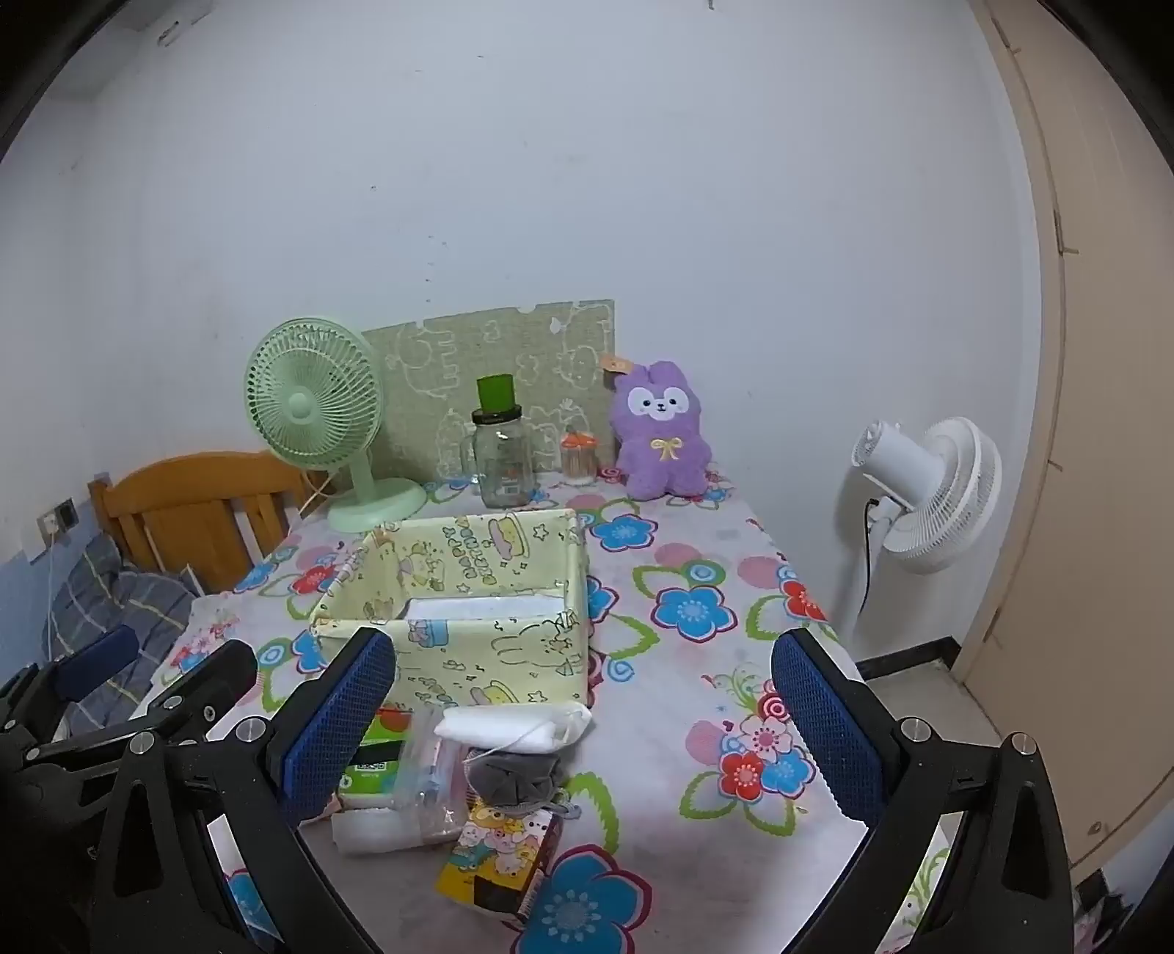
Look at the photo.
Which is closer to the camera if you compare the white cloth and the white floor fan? The white cloth
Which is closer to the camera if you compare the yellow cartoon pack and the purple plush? The yellow cartoon pack
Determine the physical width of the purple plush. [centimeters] 12.9 cm
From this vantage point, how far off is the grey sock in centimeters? 21.8 cm
